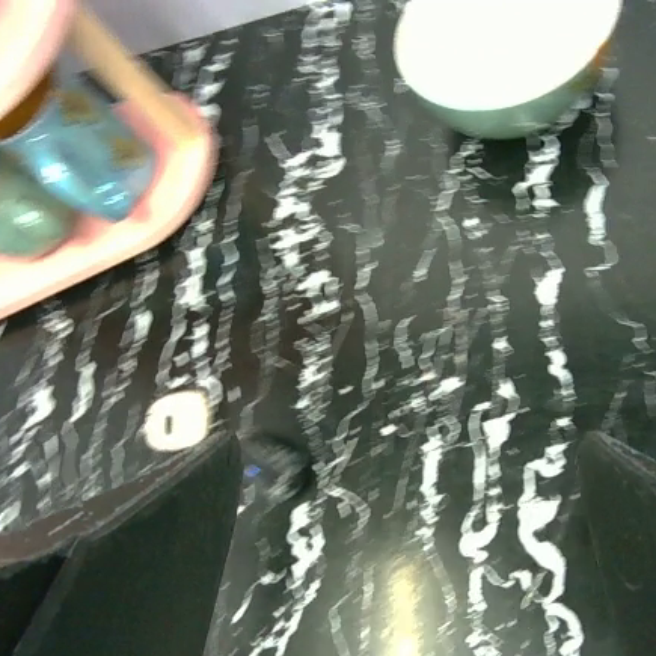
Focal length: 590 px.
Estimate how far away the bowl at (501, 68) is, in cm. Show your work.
Physical size ≈ 14.2 cm
Edges: (398, 69), (600, 69)
Size in pixels = 600 - 398 = 202 px
Depth = focal length * physical size / size in pixels = 590 * 14.2 / 202 = 41.5 cm
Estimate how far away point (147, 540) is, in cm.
9.8
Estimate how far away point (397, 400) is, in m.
0.439
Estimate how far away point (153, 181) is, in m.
0.550
